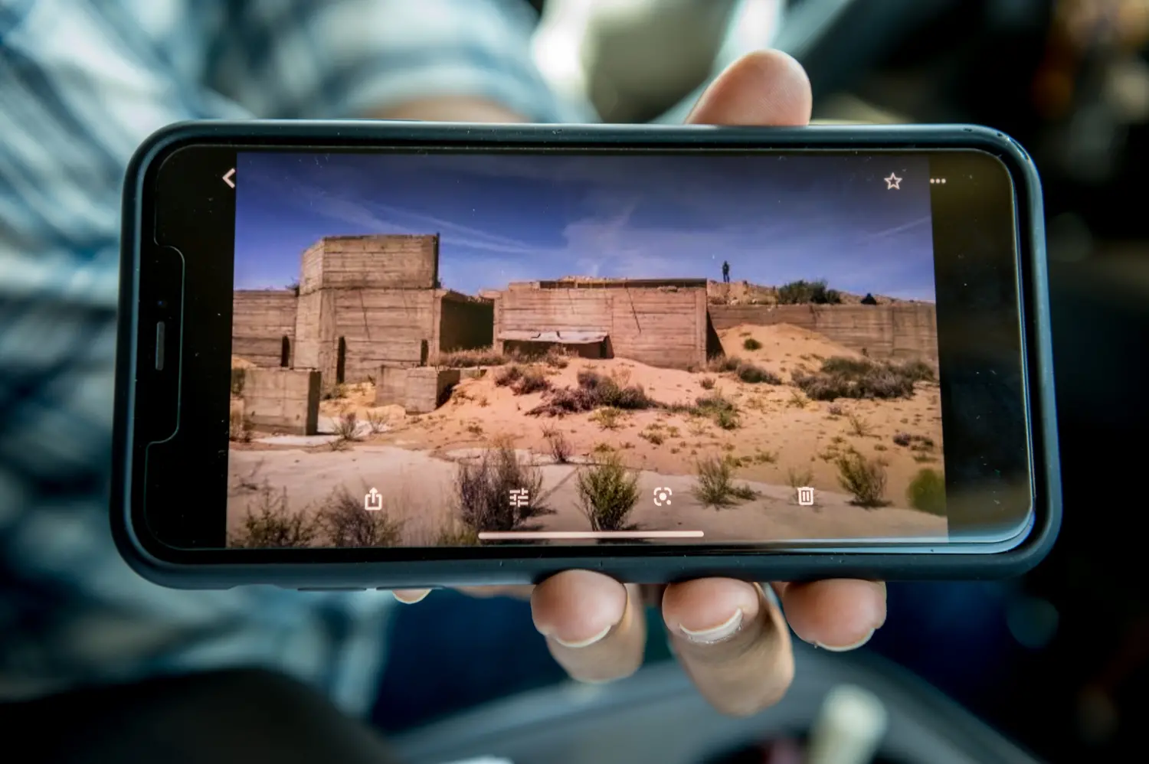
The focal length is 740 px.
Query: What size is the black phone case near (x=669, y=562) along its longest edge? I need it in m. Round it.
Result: 0.16
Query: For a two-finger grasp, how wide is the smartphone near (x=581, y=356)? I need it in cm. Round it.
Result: 7
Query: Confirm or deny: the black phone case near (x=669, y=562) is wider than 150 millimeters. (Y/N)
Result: N
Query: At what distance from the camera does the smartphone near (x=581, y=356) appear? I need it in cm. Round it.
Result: 13
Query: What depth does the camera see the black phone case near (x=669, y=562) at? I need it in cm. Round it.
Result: 12
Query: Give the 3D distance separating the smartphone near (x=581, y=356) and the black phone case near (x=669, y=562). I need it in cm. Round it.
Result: 4
